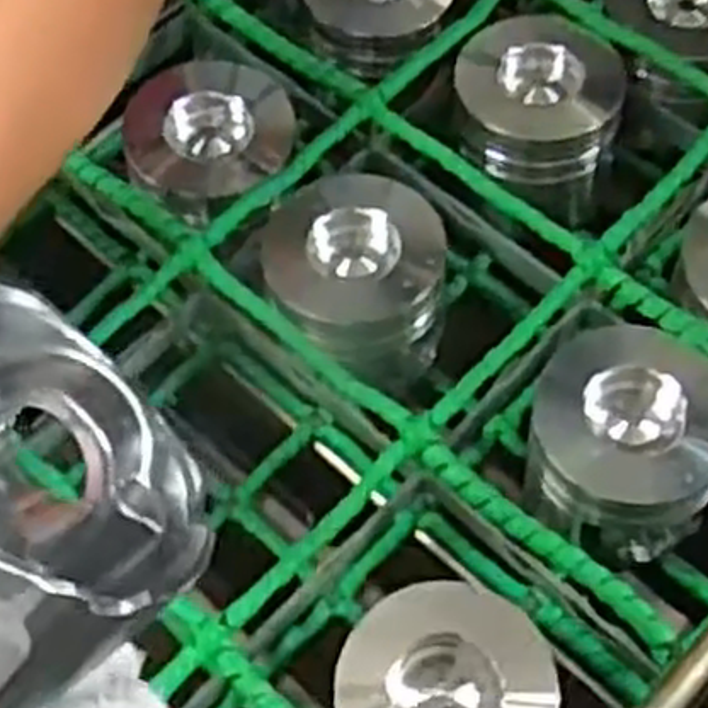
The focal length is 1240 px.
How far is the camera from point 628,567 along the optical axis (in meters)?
0.627

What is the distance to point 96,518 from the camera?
1.027 feet

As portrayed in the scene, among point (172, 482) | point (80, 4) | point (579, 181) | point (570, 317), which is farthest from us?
point (579, 181)

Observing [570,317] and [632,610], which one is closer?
[632,610]

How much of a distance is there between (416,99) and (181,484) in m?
0.426

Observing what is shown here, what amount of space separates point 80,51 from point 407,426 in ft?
0.722

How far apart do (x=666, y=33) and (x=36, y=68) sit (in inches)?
15.47

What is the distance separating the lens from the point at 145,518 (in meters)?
0.316

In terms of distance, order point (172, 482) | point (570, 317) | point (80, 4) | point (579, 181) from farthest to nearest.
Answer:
point (579, 181)
point (570, 317)
point (80, 4)
point (172, 482)

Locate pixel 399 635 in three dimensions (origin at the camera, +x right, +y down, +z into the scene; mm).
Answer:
(20, 121, 536)

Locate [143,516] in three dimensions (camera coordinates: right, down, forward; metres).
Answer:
(-0.053, 0.041, 0.317)

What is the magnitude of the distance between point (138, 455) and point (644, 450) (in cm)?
33.0

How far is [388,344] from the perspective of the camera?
0.649 metres

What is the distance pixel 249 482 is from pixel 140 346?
96mm

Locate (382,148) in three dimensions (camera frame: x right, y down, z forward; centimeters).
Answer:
(1.6, -11.7, 70.5)

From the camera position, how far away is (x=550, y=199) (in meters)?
0.724

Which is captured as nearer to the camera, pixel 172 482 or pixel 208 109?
pixel 172 482

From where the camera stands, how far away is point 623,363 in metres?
0.584

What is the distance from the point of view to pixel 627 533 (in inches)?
23.96

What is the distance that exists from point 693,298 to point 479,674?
23.0 centimetres

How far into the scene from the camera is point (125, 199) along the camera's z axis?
667 millimetres

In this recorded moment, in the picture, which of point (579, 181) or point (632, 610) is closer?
point (632, 610)

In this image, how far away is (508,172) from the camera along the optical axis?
71.9 centimetres
